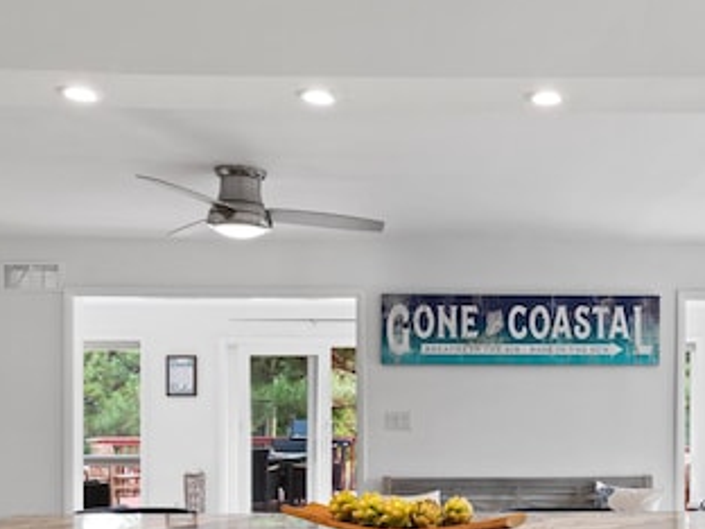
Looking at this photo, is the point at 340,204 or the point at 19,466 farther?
the point at 19,466

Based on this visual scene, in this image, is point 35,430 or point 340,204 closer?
point 340,204

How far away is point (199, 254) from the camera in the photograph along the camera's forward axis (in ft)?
20.3

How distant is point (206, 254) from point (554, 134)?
300 cm

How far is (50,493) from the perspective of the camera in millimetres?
6052

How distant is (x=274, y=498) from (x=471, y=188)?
15.5ft

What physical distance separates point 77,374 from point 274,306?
2373 mm

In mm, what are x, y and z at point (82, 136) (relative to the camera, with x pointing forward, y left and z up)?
(3981, 1060, 493)

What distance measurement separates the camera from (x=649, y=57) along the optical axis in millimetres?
2482

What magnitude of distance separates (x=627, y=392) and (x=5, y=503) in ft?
13.2

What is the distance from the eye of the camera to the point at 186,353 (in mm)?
8569

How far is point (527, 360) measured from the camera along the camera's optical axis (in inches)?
239

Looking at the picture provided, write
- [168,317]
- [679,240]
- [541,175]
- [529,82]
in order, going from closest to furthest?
[529,82], [541,175], [679,240], [168,317]

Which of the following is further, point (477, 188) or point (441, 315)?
point (441, 315)

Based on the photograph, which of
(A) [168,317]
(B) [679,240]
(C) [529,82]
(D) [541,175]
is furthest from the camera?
(A) [168,317]

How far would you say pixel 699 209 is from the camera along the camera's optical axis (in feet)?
16.5

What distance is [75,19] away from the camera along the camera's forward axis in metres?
2.60

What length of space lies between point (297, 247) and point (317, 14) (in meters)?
3.64

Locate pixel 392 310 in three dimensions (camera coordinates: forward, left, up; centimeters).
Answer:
(611, -26, -30)

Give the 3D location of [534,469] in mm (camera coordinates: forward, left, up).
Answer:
(6051, -1188, -1335)

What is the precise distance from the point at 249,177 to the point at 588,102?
6.44 ft

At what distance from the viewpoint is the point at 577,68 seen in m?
2.51

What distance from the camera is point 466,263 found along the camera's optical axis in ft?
20.1
